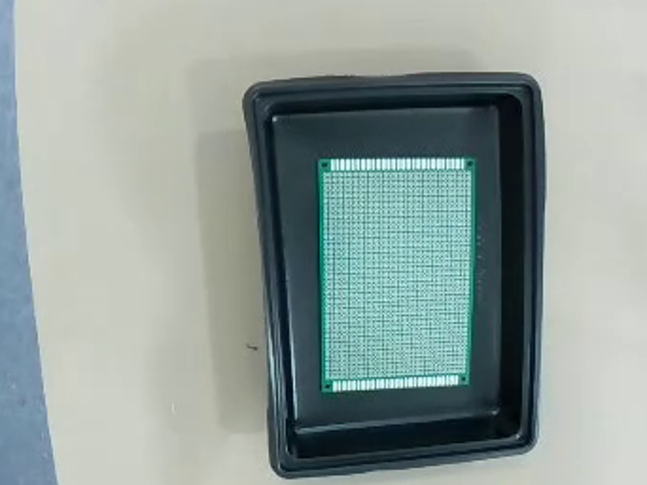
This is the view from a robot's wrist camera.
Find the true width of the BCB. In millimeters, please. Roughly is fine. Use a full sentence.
The BCB is approximately 79 mm in width.
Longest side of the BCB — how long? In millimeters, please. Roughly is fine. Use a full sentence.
Physically, the BCB is about 118 mm in length.
